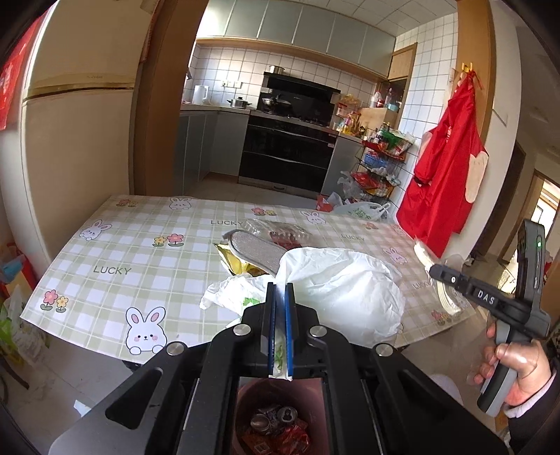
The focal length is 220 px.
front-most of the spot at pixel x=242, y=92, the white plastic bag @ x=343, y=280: The white plastic bag @ x=343, y=280
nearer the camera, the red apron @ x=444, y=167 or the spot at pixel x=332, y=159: The red apron @ x=444, y=167
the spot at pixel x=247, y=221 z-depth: 0.58 metres
